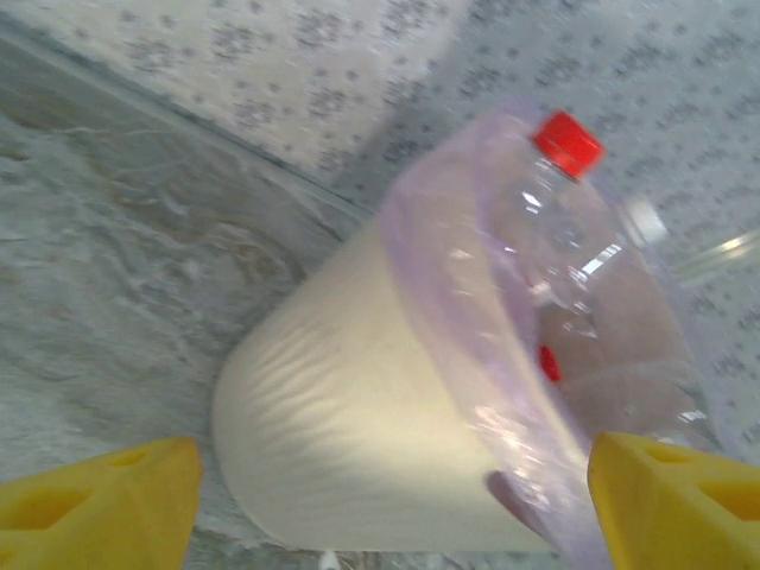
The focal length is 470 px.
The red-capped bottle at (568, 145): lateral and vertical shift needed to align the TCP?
About 0.077 metres right and 0.040 metres up.
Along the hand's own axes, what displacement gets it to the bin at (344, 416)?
Go 0.025 metres left, 0.102 metres down and 0.130 metres forward.
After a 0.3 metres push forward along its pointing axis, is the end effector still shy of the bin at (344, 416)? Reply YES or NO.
NO.
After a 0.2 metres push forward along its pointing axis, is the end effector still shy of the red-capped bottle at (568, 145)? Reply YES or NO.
NO.
